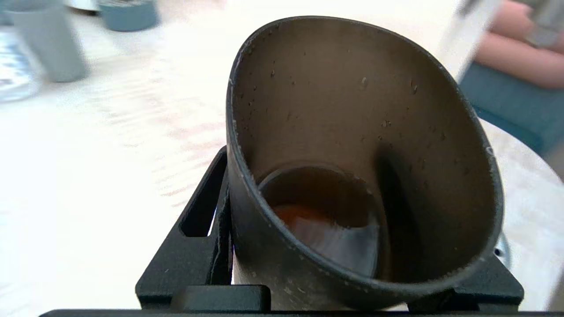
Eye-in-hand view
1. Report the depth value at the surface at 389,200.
9.9 centimetres
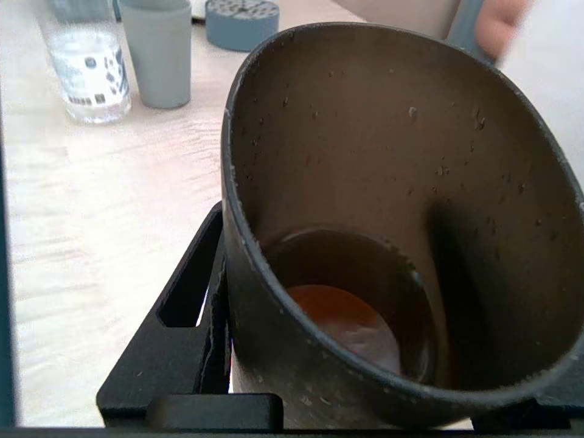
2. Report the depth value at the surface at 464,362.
8.3 centimetres
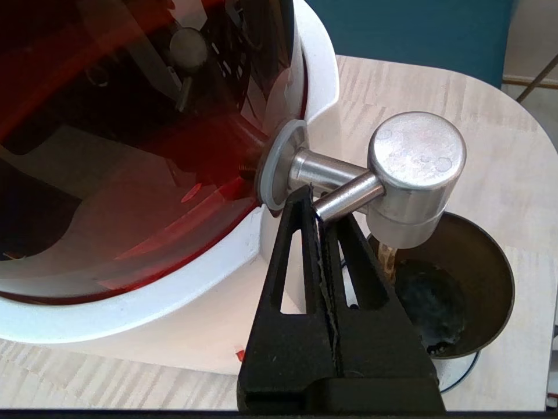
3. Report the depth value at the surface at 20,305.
13.5 centimetres
